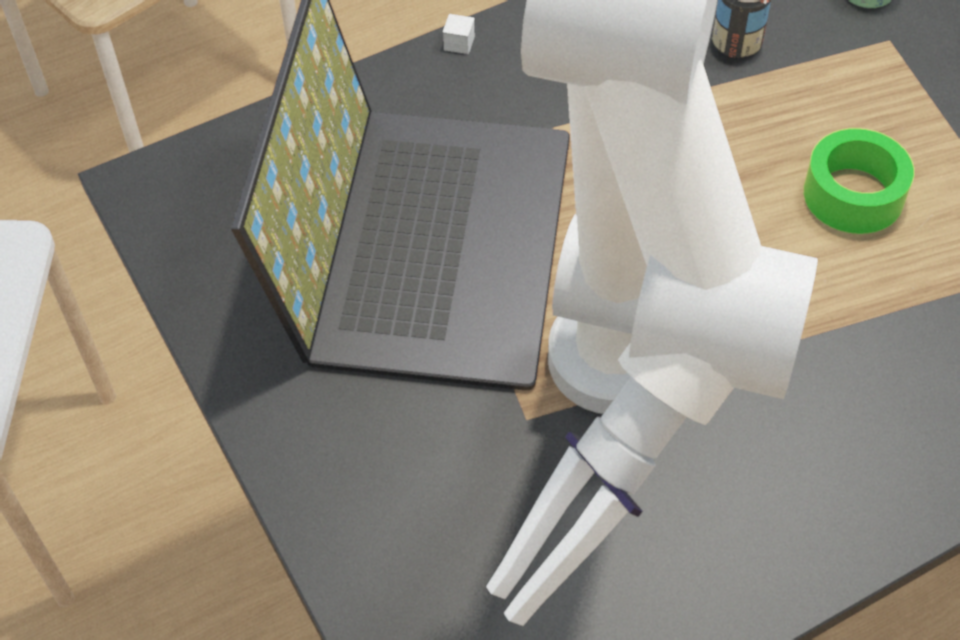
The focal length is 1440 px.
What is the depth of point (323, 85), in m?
1.505
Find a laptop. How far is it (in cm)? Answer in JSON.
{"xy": [398, 226], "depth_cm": 155.9}
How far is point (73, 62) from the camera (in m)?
2.998
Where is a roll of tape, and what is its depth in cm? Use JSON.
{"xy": [865, 158], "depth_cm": 159.4}
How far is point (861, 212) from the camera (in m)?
1.530
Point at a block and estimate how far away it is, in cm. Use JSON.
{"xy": [458, 34], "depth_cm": 170.5}
